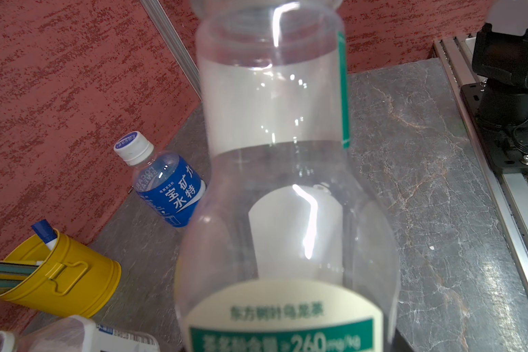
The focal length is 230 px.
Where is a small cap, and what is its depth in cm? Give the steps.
Position in the image: (132, 148)
Endpoints: (122, 137), (144, 159)
Size in pixels = √((144 - 122)² + (159 - 137)²) = 31 px
Actual size ≈ 3.2 cm
Distance from the camera = focal length × actual size / size in pixels = 230 × 3.2 / 31 = 23.7 cm
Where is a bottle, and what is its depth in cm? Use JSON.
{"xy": [166, 182], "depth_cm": 26.2}
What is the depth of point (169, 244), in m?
0.41
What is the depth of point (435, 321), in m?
0.24
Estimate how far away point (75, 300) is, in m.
0.34
